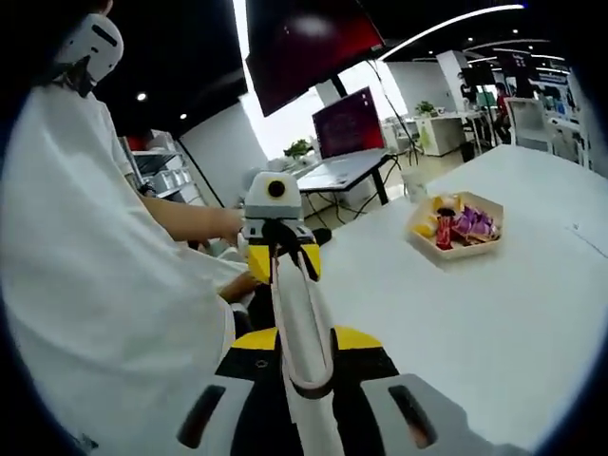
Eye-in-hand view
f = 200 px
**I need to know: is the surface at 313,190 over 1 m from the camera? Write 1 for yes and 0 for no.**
0

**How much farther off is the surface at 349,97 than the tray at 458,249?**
approx. 0.354 m

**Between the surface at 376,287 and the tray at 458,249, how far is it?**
approx. 0.145 m

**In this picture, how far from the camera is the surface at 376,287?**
approx. 0.302 m

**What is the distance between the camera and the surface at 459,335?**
approx. 0.166 m

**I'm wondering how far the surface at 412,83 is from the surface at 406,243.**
approx. 5.842 m

